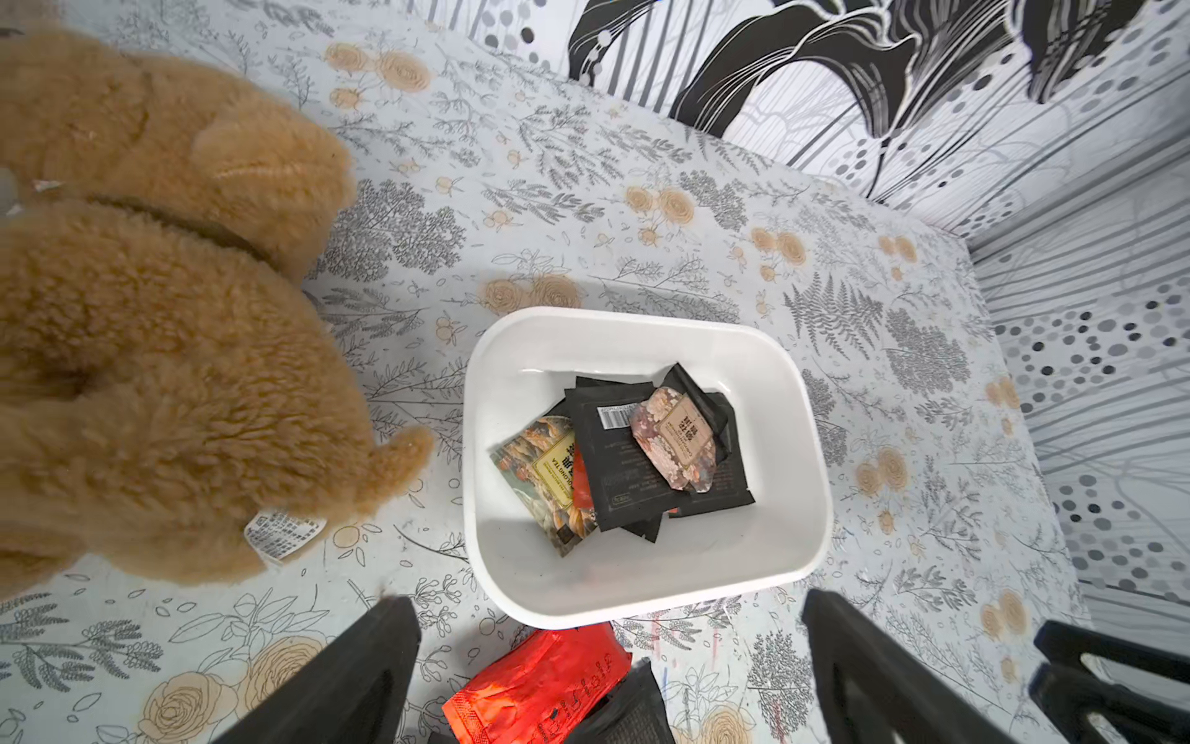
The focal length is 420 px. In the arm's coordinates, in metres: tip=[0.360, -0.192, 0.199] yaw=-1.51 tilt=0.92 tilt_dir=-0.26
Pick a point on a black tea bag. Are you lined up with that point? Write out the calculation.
Black tea bag: at (634, 494)
Going straight down, the gripper lands at: (503, 583)
Offset right in the image ≈ 0.089 m
Offset up in the image ≈ 0.047 m
Image right, in the arm's axes = (cos(yaw), sin(yaw)) = (cos(-1.51), sin(-1.51)) = (0.061, -0.998)
Image up, in the arm's axes = (-sin(yaw), cos(yaw)) = (0.998, 0.061)
Move = offset right × image right + offset up × image up = 0.089 × (0.061, -0.998) + 0.047 × (0.998, 0.061) = (0.052, -0.086) m
Target = tip + move = (0.360, -0.192) + (0.052, -0.086) = (0.412, -0.278) m
Distance to move = √(0.052² + (-0.086)²) = 0.100 m
Lined up (within 0.02 m)? 0.100 ≥ 0.02, so no
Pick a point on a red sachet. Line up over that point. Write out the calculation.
Red sachet: at (535, 693)
Going straight down, the gripper lands at: (503, 583)
Offset right in the image ≈ 0.027 m
Offset up in the image ≈ -0.052 m
Image right, in the arm's axes = (cos(yaw), sin(yaw)) = (cos(-1.51), sin(-1.51)) = (0.061, -0.998)
Image up, in the arm's axes = (-sin(yaw), cos(yaw)) = (0.998, 0.061)
Move = offset right × image right + offset up × image up = 0.027 × (0.061, -0.998) + (-0.052) × (0.998, 0.061) = (-0.050, -0.030) m
Target = tip + move = (0.360, -0.192) + (-0.050, -0.030) = (0.310, -0.222) m
Distance to move = √((-0.050)² + (-0.030)²) = 0.058 m
Lined up already (within 0.02 m)? 0.058 ≥ 0.02, so no
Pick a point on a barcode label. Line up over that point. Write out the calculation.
Barcode label: at (613, 414)
Going straight down, the gripper lands at: (503, 583)
Offset right in the image ≈ 0.076 m
Offset up in the image ≈ 0.098 m
Image right, in the arm's axes = (cos(yaw), sin(yaw)) = (cos(-1.51), sin(-1.51)) = (0.061, -0.998)
Image up, in the arm's axes = (-sin(yaw), cos(yaw)) = (0.998, 0.061)
Move = offset right × image right + offset up × image up = 0.076 × (0.061, -0.998) + 0.098 × (0.998, 0.061) = (0.102, -0.070) m
Target = tip + move = (0.360, -0.192) + (0.102, -0.070) = (0.462, -0.262) m
Distance to move = √(0.102² + (-0.070)²) = 0.124 m
Lined up already (within 0.02 m)? 0.124 ≥ 0.02, so no
